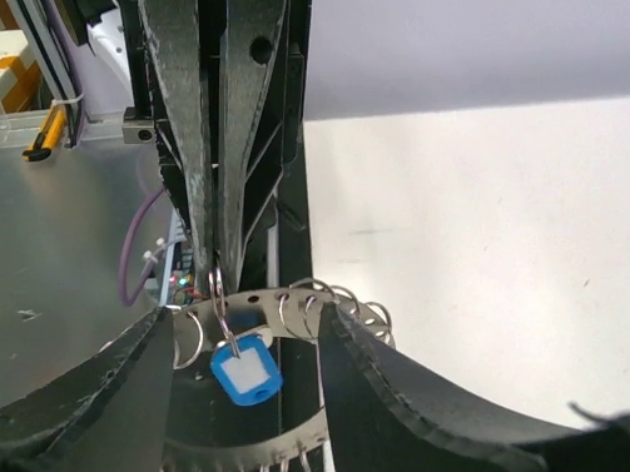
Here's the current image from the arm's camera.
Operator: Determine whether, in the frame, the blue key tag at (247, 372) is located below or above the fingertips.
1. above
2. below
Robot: 2
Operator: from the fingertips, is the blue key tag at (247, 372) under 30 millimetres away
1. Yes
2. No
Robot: 2
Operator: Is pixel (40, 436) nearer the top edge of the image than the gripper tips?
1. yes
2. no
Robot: 2
